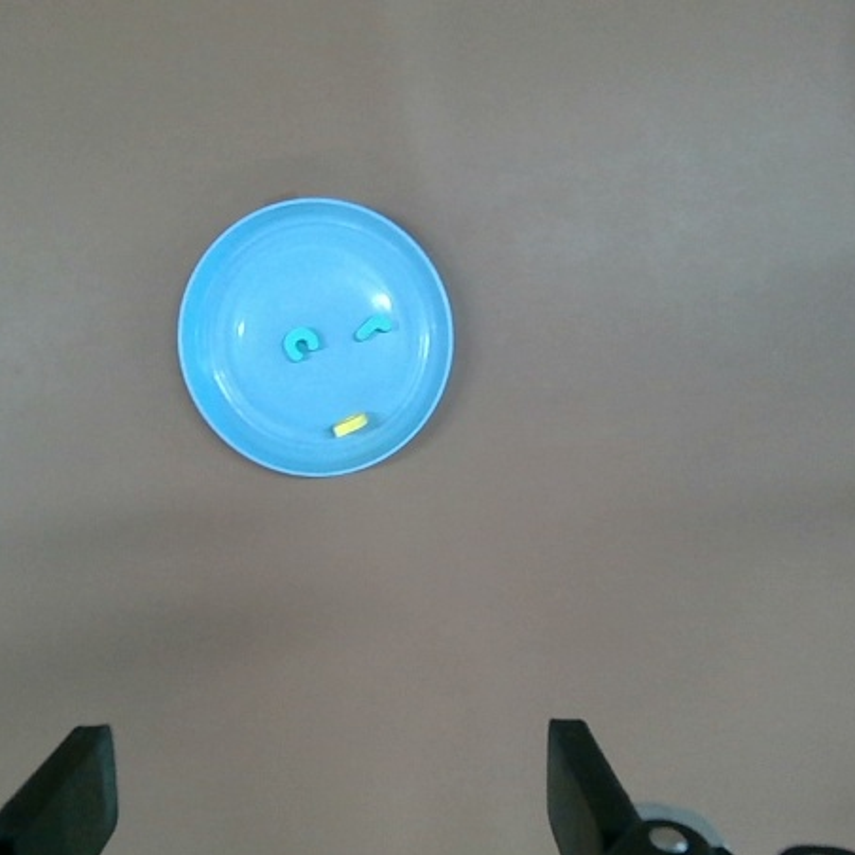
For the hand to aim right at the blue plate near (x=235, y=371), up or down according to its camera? up
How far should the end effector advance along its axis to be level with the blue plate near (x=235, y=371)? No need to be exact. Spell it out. thirty-nine centimetres
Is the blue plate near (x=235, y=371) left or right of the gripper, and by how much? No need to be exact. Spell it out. left: ten centimetres
